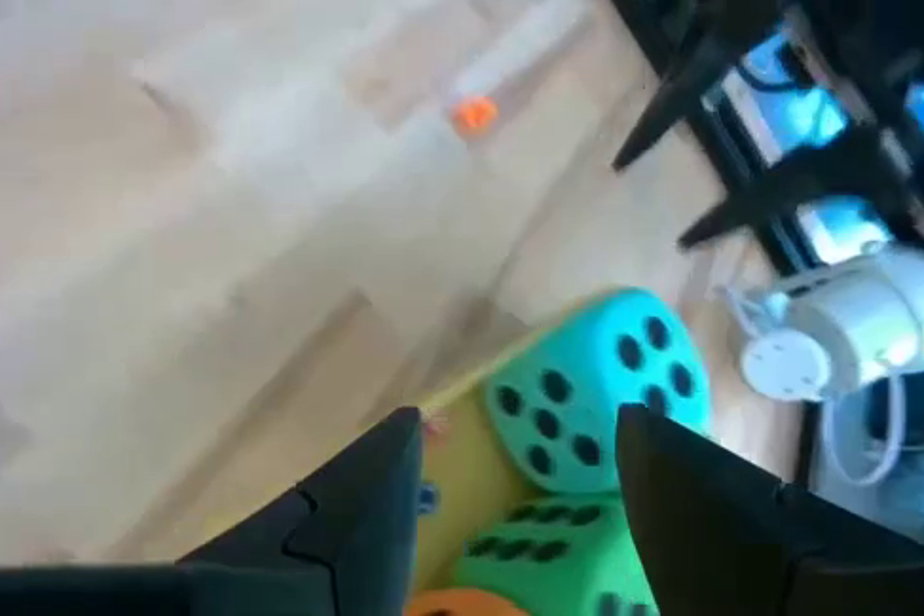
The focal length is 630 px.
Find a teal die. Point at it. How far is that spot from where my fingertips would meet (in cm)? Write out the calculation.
Where the fingertips would meet: pixel (533, 446), depth ≈ 10.9 cm
Teal die: pixel (615, 359), depth ≈ 27.5 cm
Ahead = object depth - fingertip depth = 27.5 - 10.9 = 16.6 cm
Right of the fingertips ≈ 5.2 cm
Down from the fingertips ≈ -1.0 cm
Straight-line distance = √(ahead² + right² + down²) = √(16.6² + 5.2² + (-1.0)²) = 17.4 cm
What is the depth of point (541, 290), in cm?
38.8
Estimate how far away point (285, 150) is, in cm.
29.0
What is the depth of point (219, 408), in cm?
24.2
